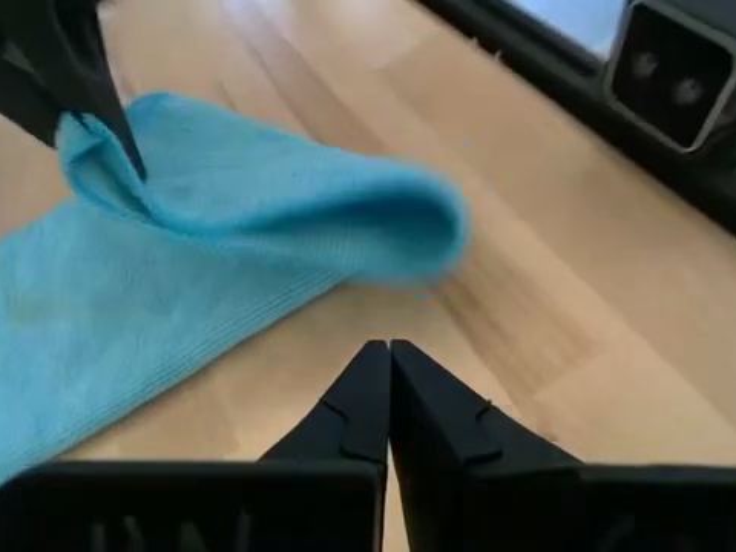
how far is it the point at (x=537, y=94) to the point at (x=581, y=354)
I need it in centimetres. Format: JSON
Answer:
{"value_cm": 12.7}
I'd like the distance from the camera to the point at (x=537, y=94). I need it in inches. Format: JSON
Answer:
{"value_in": 9.2}
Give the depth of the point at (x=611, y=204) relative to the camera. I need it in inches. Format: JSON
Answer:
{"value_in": 7.7}
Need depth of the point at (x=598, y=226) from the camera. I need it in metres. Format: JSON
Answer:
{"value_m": 0.192}
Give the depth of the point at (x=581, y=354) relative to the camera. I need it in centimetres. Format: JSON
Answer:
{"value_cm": 17.1}
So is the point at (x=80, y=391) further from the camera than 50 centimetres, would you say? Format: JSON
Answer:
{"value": false}
